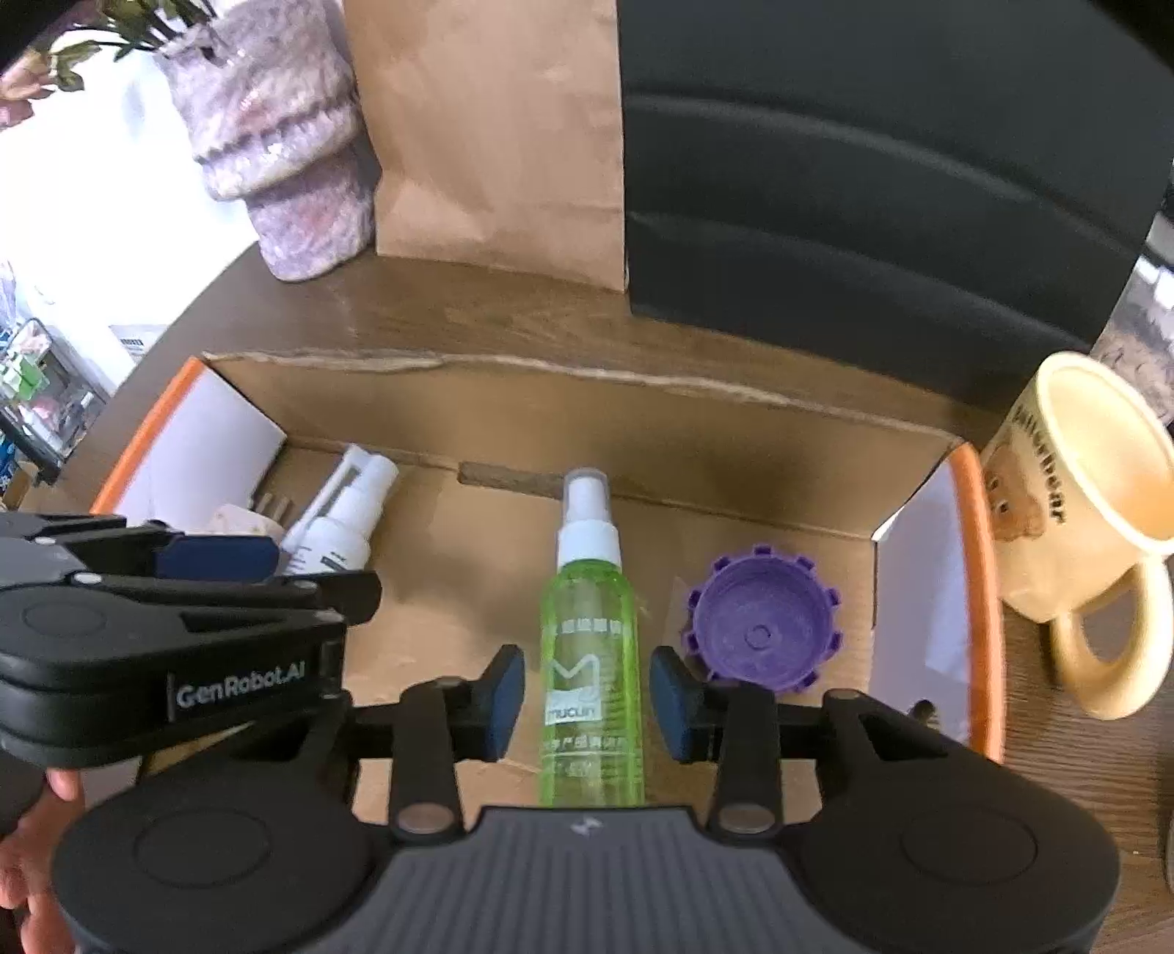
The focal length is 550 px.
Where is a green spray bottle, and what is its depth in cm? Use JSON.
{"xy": [593, 687], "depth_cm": 12.6}
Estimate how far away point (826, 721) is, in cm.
8.2
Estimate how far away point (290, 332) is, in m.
0.32
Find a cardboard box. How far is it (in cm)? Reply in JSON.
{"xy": [715, 468], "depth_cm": 19.5}
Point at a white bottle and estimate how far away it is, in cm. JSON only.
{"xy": [336, 541], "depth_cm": 20.3}
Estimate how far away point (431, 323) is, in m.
0.30
